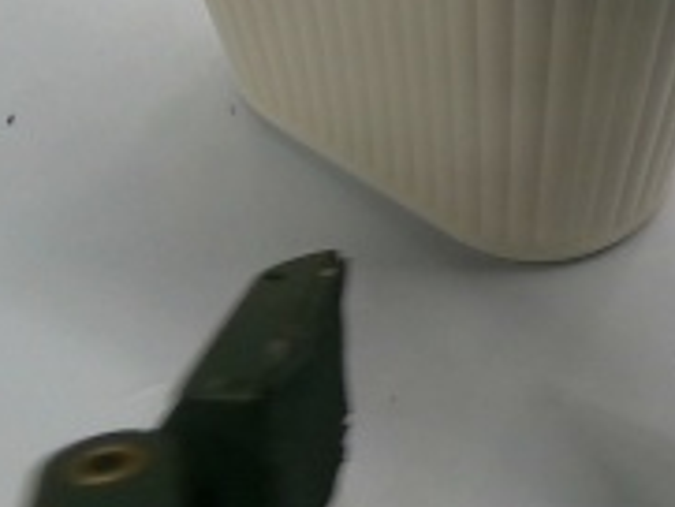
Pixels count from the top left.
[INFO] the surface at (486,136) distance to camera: 119 millimeters
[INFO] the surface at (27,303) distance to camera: 162 millimeters
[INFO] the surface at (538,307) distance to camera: 142 millimeters
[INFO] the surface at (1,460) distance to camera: 147 millimeters
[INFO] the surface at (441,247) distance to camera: 152 millimeters
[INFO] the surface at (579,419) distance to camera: 131 millimeters
